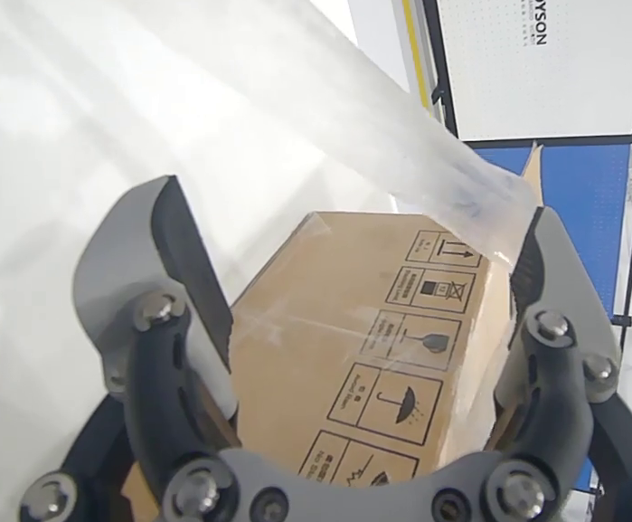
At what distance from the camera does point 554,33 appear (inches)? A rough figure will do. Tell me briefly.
Point 554,33 is at a depth of 73 in.
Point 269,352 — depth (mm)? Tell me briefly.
From the lens, point 269,352 is about 256 mm away.
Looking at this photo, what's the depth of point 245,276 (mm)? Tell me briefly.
From where the picture was taken, point 245,276 is about 312 mm away.
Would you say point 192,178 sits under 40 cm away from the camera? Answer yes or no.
Yes
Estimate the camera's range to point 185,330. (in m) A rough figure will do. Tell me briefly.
The depth of point 185,330 is 0.09 m.
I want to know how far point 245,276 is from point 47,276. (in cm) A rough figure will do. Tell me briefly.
The actual distance between point 245,276 and point 47,276 is close to 13 cm.
